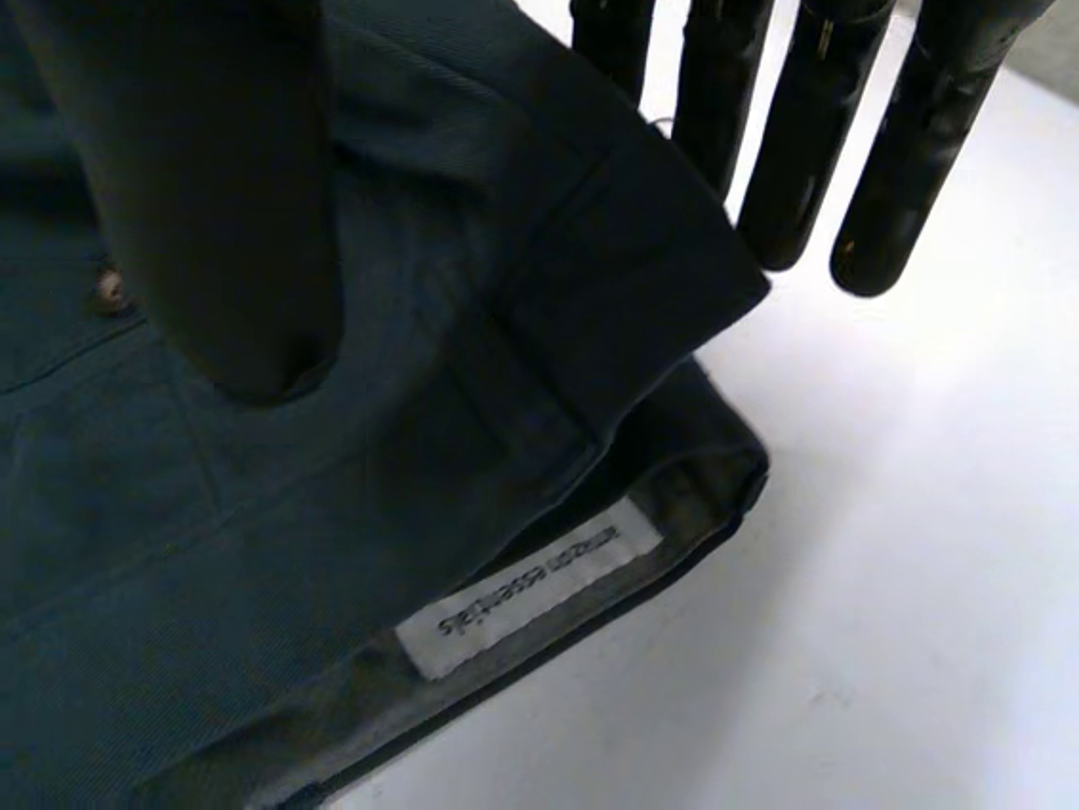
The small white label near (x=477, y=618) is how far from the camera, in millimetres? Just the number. 189
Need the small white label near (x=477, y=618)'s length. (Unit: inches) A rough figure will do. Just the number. 3
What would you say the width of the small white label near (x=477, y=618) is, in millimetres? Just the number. 15
